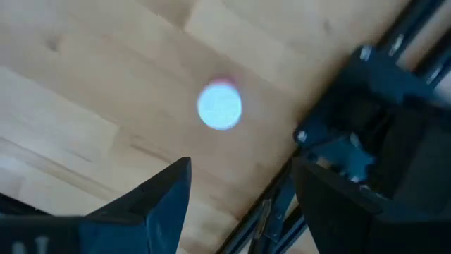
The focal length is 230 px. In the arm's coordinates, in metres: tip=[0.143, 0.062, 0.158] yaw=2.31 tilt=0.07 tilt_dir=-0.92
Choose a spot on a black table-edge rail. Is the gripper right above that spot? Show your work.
Black table-edge rail: pixel (394, 49)
Where the gripper would land: (243, 96)
Gap right in the picture ≈ 0.150 m
Gap up in the picture ≈ 0.050 m
Picture right, in the arm's axes = (cos(yaw), sin(yaw)) = (cos(2.31), sin(2.31)) = (-0.674, 0.739)
Picture up, in the arm's axes = (-sin(yaw), cos(yaw)) = (-0.739, -0.674)
Move = gap right * picture right + gap up * picture up = 0.150 * (-0.674, 0.739) + 0.050 * (-0.739, -0.674) = (-0.138, 0.077) m
Goal = tip + move = (0.143, 0.062) + (-0.138, 0.077) = (0.005, 0.139) m
Length of the move = sqrt((-0.138)^2 + 0.077^2) = 0.158 m
Lined up (within 0.02 m)? 0.158 >= 0.02, so no
